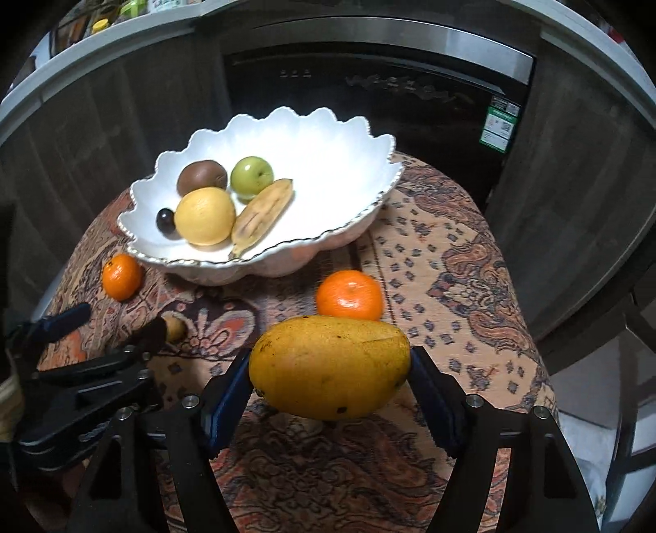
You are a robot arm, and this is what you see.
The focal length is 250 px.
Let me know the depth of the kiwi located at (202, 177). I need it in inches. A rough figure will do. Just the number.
9
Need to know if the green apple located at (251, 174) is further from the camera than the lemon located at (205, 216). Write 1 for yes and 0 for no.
1
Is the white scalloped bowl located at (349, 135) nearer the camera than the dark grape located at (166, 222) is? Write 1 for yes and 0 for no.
0
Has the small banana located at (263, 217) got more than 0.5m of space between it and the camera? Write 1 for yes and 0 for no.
0
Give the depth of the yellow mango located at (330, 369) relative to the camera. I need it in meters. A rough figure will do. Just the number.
0.10
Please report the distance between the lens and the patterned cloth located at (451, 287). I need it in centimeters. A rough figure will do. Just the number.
20
